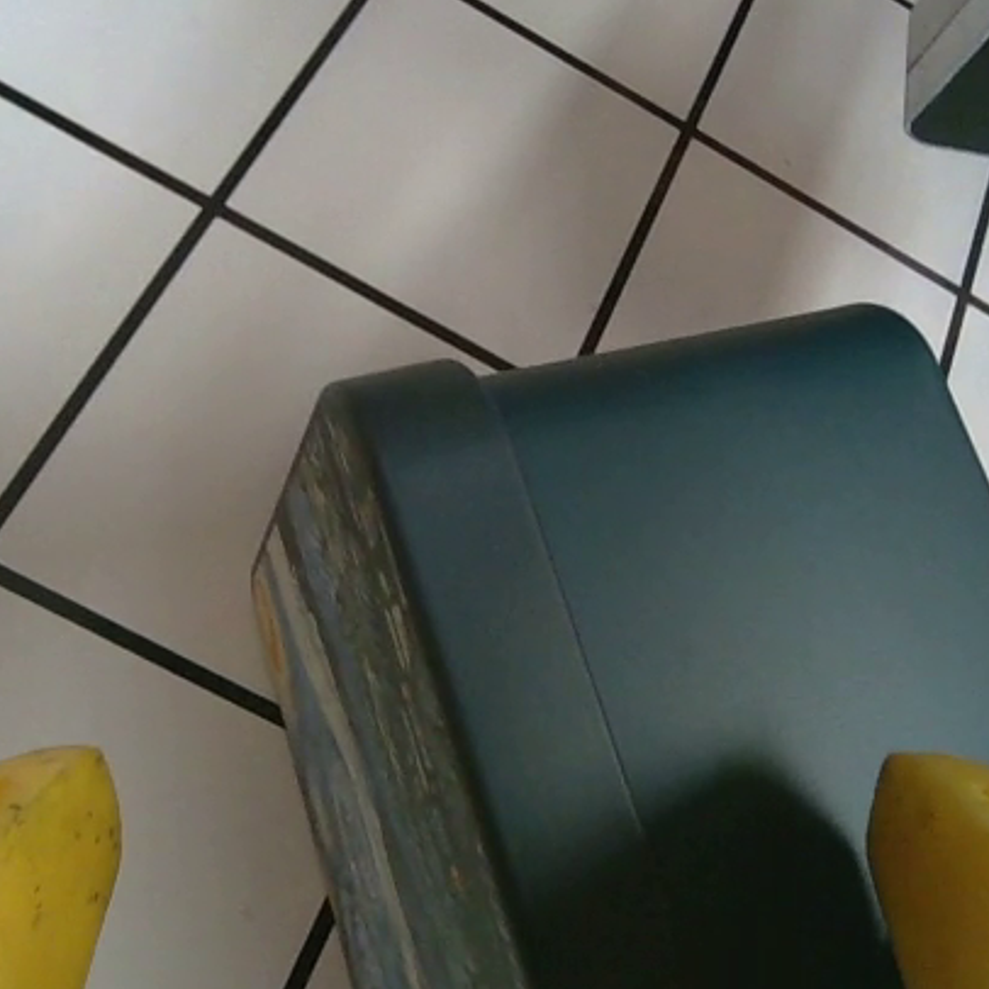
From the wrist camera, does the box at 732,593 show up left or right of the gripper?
right
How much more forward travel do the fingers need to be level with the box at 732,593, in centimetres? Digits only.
1.6
